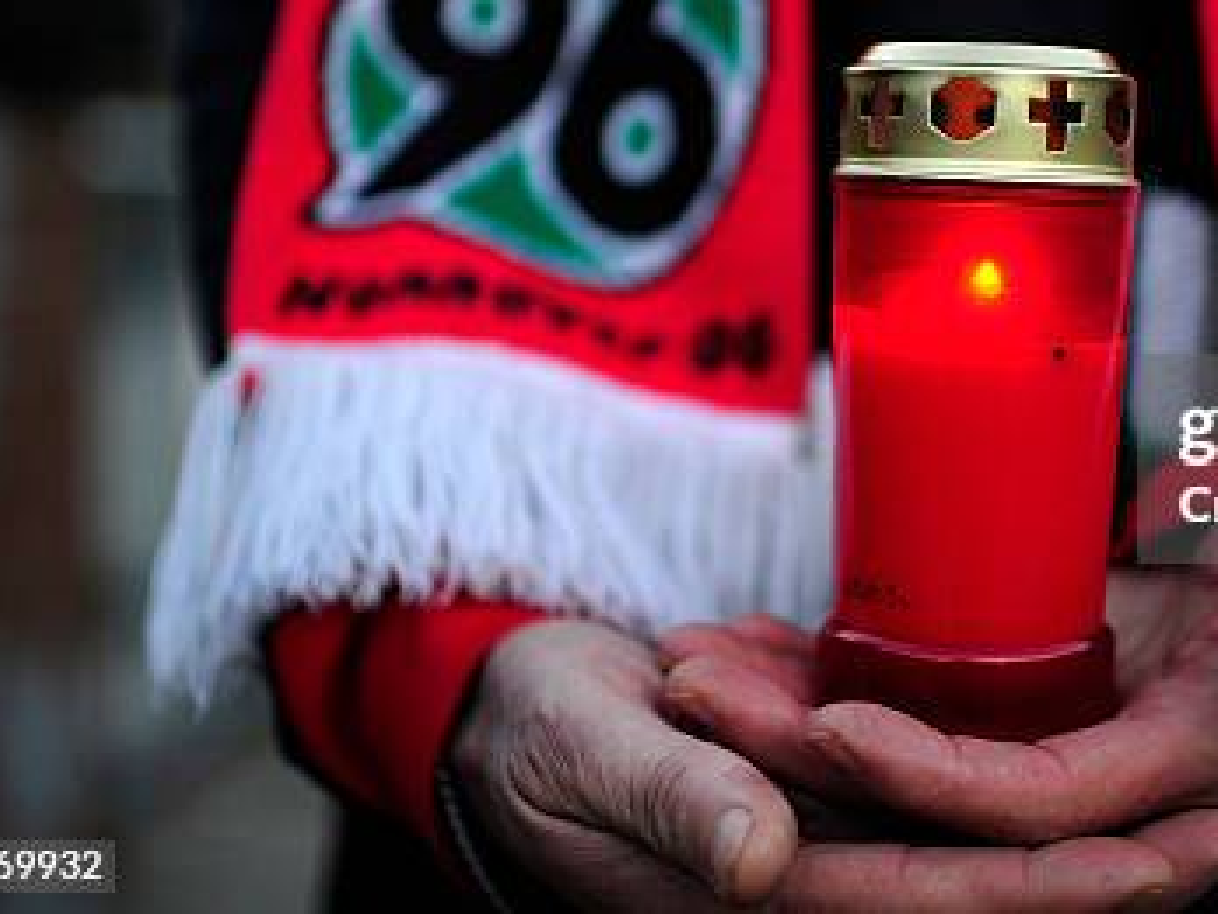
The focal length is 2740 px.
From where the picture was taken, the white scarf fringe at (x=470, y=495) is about 24.9 in away.
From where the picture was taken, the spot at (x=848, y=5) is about 27.5 in away.
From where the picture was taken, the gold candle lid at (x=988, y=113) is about 20.8 in away.
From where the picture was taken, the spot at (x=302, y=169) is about 26.4 in away.
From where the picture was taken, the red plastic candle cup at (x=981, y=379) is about 21.4 in away.
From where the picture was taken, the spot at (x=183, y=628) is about 26.0 in away.
